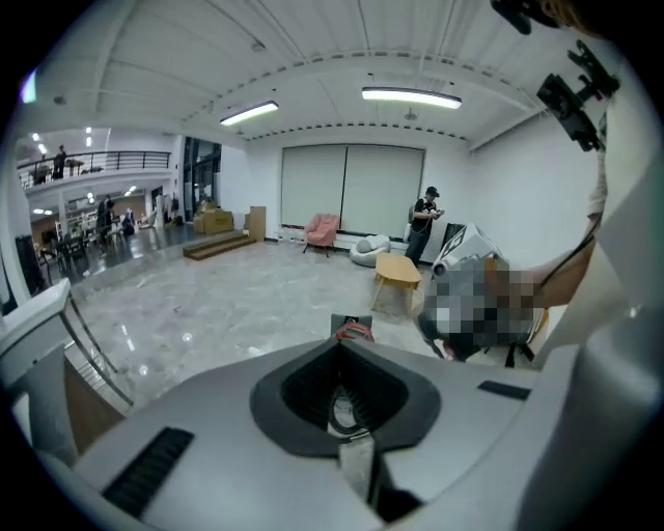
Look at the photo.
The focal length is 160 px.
nearest pick (point (313, 273), point (240, 236))	point (313, 273)
depth to point (293, 328)	1.36 m
point (284, 227) camera range	3.83 m
